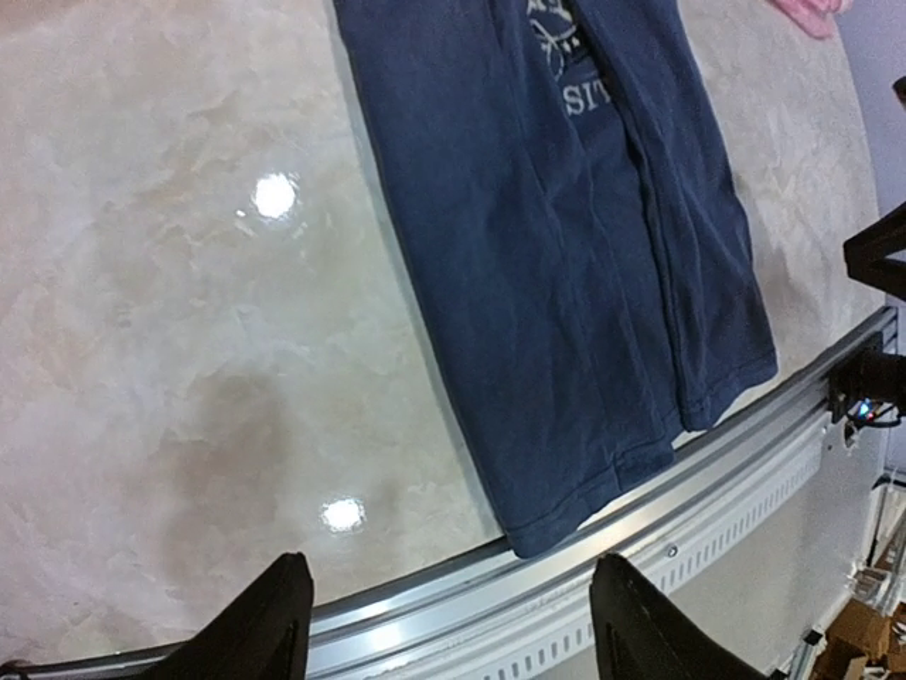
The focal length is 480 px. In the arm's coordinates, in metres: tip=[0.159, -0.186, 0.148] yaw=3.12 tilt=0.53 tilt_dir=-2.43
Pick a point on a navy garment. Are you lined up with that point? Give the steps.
Navy garment: pixel (568, 213)
Where the gripper would land: (329, 416)
Offset right in the image ~ 0.135 m
Offset up in the image ~ 0.106 m
Image right, in the arm's axes = (cos(yaw), sin(yaw)) = (cos(3.12), sin(3.12)) = (-1.000, 0.022)
Image up, in the arm's axes = (-sin(yaw), cos(yaw)) = (-0.022, -1.000)
Move = offset right * image right + offset up * image up = 0.135 * (-1.000, 0.022) + 0.106 * (-0.022, -1.000) = (-0.137, -0.103) m
Target = tip + move = (0.159, -0.186) + (-0.137, -0.103) = (0.022, -0.289) m
Length of the move = sqrt((-0.137)**2 + (-0.103)**2) = 0.171 m
Lined up (within 0.02 m)? 0.171 >= 0.02, so no
